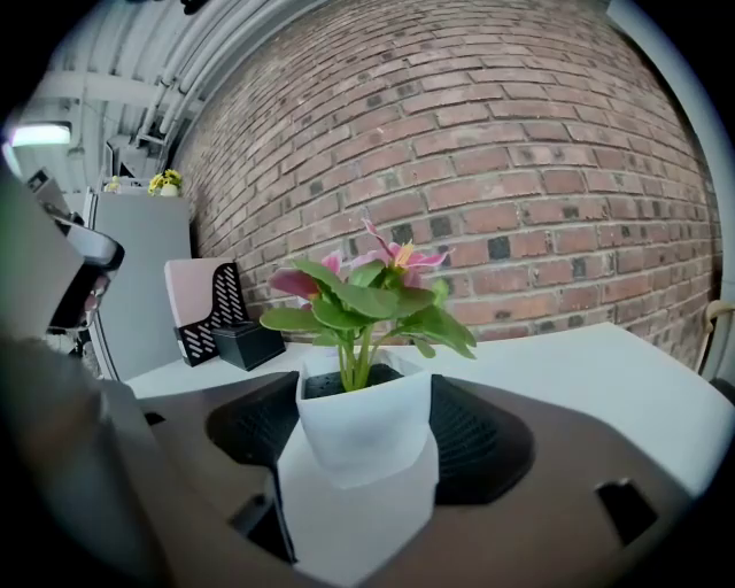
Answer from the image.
Question: Find out if the pot at (362, 432) is farther than 20 centimetres from the camera
Answer: no

Question: point (295, 221) further from lens than point (341, 172)
Answer: yes

Question: How far is the pot at (362, 432) to point (295, 221)? Answer in a sentence.
Answer: The actual distance between the pot at (362, 432) and point (295, 221) is close to 48.8 centimetres.

Question: What's the straight distance from point (341, 172) over to point (340, 448)? Answer in a sentence.
Answer: The segment joining point (341, 172) and point (340, 448) has a length of 46.4 centimetres.

Question: What distance separates point (455, 223) from point (226, 377)? Answer in a sentence.
Answer: Point (455, 223) and point (226, 377) sit about 60.8 centimetres from each other.

